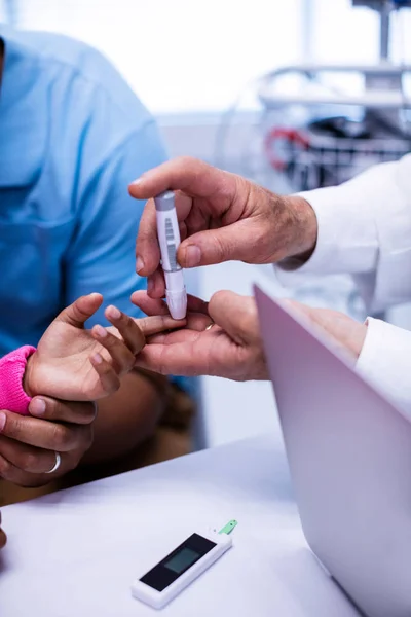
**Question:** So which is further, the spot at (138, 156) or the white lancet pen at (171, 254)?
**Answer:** The spot at (138, 156).

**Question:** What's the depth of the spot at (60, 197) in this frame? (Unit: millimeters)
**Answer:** 1142 millimeters.

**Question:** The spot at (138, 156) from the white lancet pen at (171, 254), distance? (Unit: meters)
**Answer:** 0.315 meters.

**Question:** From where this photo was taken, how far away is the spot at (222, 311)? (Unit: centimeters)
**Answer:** 83.3 centimeters.

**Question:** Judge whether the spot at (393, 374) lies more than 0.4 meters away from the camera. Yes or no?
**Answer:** Yes.

